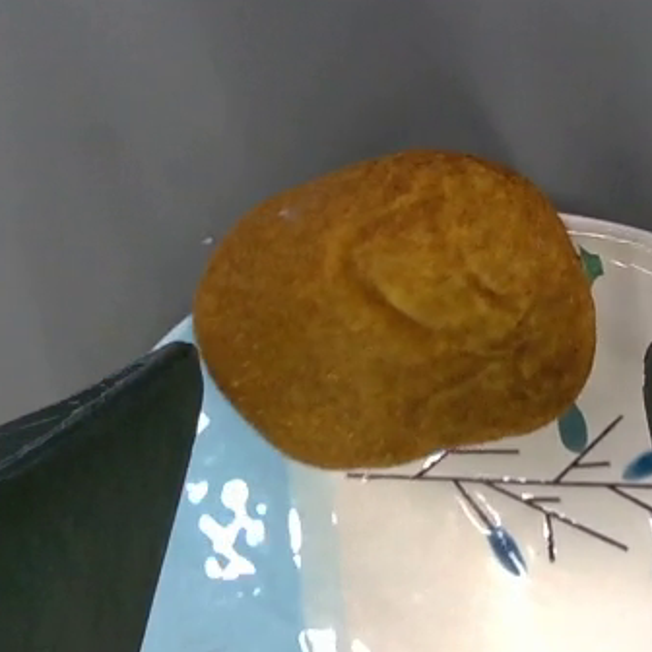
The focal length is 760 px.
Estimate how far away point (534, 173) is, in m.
0.16
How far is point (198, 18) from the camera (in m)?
0.17
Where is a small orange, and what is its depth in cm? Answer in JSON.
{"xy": [396, 305], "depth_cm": 11.1}
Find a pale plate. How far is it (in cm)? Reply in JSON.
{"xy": [596, 602], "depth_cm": 16.4}
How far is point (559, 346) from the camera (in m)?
0.12
